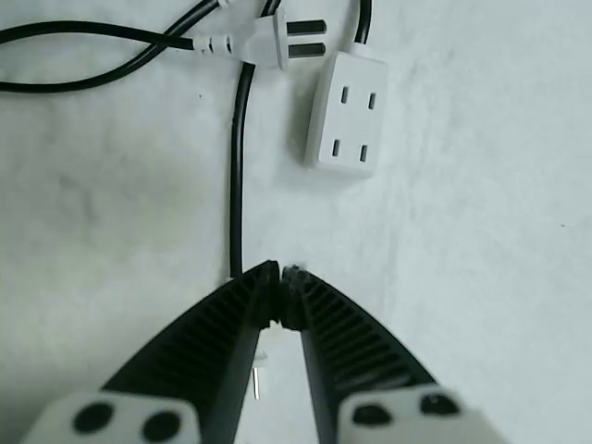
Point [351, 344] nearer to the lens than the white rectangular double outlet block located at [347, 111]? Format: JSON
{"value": true}
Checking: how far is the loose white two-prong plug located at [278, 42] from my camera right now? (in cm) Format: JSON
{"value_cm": 17}
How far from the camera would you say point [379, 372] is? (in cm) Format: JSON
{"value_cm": 9}
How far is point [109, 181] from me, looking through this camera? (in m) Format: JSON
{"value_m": 0.17}
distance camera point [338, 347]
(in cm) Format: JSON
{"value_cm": 10}
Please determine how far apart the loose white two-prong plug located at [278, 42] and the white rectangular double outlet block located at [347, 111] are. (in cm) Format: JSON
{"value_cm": 4}
